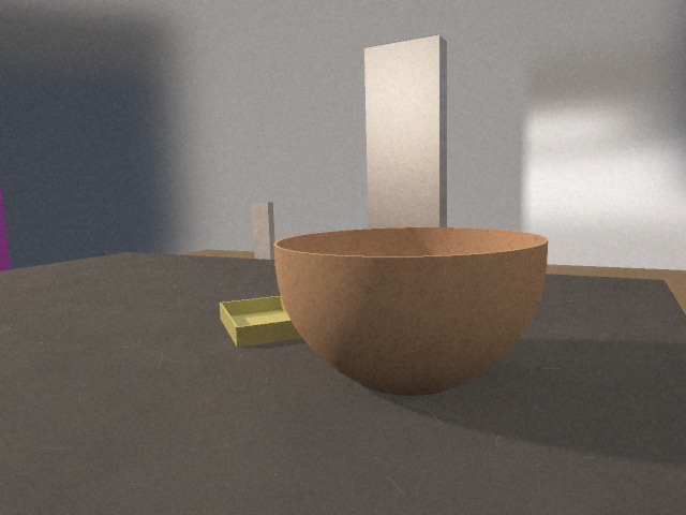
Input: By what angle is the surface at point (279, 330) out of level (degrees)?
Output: approximately 90 deg
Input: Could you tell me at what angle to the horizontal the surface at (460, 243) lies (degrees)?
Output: approximately 87 deg
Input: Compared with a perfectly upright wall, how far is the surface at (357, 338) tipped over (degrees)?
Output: approximately 23 deg
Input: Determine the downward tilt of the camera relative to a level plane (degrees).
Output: approximately 8 deg
